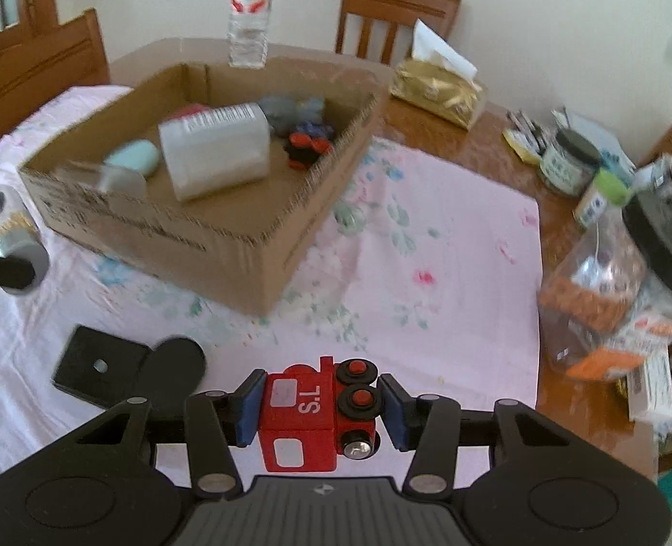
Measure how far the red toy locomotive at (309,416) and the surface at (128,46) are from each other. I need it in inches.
76.5
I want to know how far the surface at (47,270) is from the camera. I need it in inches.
6.5
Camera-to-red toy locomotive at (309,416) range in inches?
4.6
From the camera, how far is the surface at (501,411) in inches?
3.2
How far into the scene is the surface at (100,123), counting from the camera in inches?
11.0
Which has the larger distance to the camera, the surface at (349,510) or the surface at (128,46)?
surface at (128,46)
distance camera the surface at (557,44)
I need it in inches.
33.6
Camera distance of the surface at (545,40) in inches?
34.0
